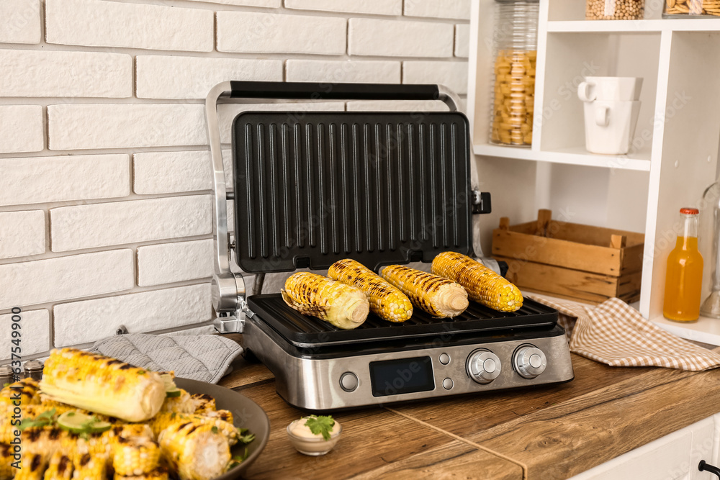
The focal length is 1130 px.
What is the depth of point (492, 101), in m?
1.836
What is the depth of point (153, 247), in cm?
154.8
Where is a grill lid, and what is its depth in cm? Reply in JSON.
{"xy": [349, 189], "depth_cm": 155.5}
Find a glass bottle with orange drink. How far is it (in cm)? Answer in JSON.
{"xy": [684, 271], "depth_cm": 161.2}
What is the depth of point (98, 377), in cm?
111.5
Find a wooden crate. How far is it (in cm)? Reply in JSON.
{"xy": [570, 259], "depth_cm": 176.3}
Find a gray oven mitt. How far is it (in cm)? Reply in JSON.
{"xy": [174, 353], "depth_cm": 145.0}
